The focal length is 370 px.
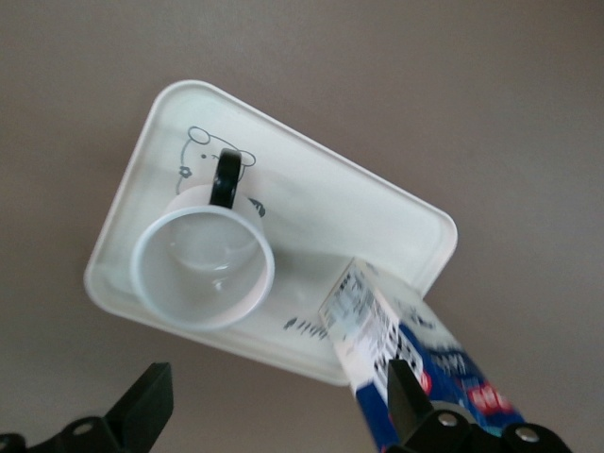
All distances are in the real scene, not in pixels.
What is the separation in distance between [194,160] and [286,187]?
83mm

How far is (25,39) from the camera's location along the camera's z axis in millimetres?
263

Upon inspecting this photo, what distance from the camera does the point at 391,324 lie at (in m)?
0.29

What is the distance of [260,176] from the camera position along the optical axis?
328mm

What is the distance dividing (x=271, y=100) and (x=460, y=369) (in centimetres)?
25.5

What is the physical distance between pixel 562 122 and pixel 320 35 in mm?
258

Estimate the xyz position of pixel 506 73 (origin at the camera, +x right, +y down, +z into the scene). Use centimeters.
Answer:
(18.6, -14.6, 33.6)

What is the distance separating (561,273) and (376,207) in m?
0.26

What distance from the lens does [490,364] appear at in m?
0.46

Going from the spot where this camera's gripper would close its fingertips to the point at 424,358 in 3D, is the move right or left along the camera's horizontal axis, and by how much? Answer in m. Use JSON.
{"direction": "right", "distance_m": 0.092}

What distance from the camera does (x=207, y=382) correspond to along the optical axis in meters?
0.39

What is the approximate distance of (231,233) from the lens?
0.34m

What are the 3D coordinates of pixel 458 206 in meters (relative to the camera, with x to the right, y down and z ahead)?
(0.157, -0.025, 0.374)

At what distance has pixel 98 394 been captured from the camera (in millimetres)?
372

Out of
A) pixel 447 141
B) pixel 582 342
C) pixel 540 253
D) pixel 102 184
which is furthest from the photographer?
pixel 582 342

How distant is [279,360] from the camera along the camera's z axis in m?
0.40

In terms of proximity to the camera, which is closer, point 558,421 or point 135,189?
point 135,189

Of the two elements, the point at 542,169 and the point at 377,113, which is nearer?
the point at 377,113

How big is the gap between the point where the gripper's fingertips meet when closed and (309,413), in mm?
310

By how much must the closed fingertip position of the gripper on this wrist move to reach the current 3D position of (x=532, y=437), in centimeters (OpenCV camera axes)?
(6.8, -0.9, -7.2)

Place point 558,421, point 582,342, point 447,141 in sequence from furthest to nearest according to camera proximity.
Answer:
point 558,421 > point 582,342 > point 447,141

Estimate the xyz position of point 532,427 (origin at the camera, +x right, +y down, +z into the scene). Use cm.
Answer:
(6.0, 5.2, 9.6)

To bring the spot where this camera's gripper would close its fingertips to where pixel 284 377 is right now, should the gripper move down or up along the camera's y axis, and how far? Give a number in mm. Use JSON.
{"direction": "down", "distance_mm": 101}

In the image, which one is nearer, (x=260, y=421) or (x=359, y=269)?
(x=359, y=269)

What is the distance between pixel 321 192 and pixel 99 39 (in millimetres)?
213

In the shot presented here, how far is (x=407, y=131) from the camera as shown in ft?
1.11

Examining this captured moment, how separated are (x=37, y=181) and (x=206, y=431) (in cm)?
31.2
